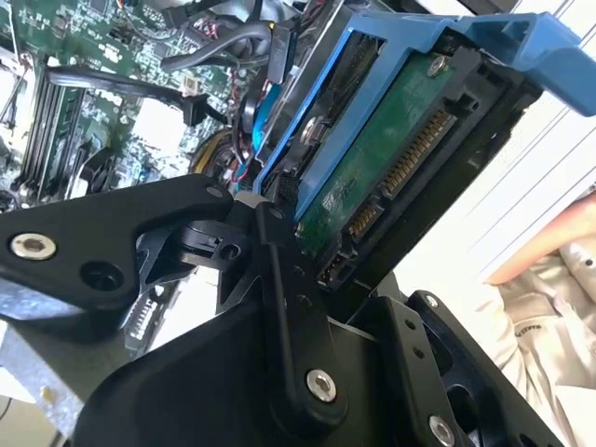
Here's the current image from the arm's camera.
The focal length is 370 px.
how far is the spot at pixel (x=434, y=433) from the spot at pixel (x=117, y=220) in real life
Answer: Around 75mm.
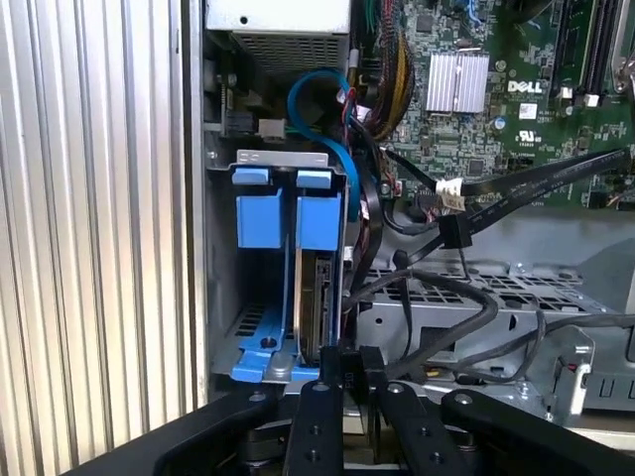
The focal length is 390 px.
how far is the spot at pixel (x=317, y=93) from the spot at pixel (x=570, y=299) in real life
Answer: Around 231mm.
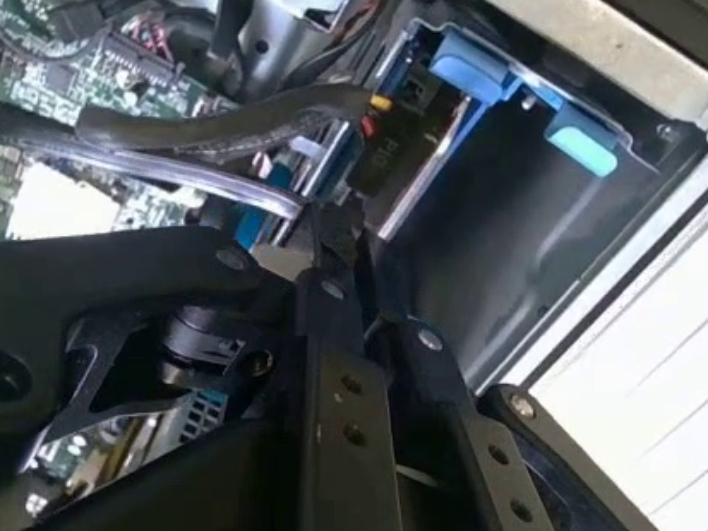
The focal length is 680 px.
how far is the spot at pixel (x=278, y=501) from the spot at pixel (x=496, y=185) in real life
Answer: Around 195mm.
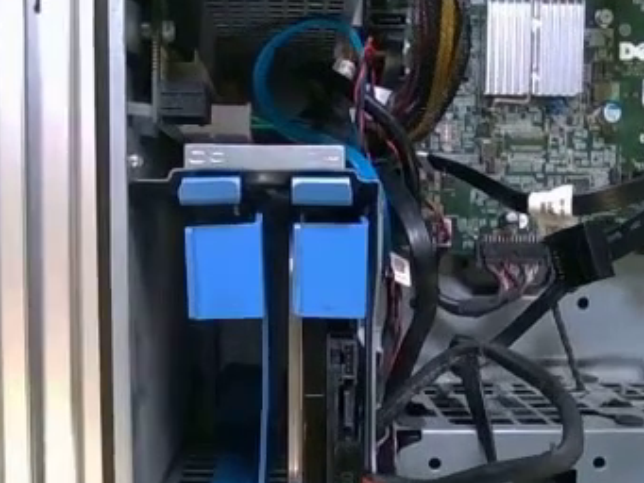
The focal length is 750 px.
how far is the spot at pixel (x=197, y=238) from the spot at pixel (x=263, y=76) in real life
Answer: Around 89mm.
